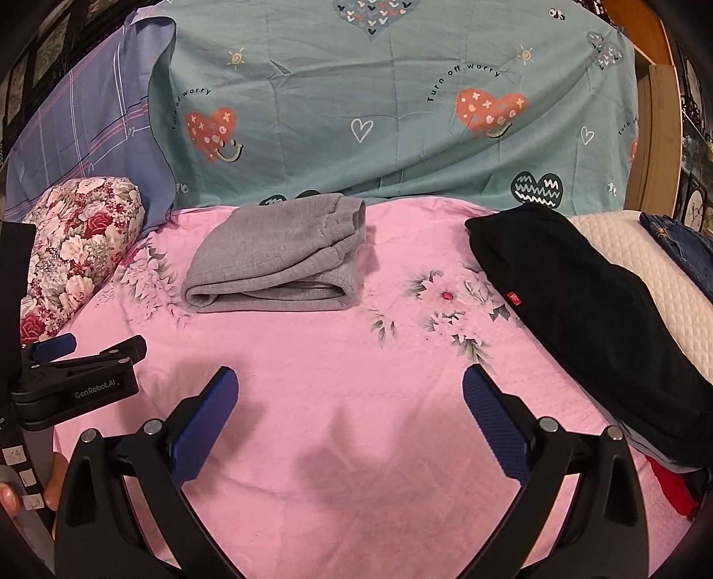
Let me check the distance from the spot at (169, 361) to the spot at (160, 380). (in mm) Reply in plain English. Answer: It comes to 31mm.
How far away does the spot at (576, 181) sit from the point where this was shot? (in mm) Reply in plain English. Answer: 463mm, roughly.
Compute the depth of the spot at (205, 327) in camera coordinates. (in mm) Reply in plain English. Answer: The camera is 317mm from the spot at (205, 327).
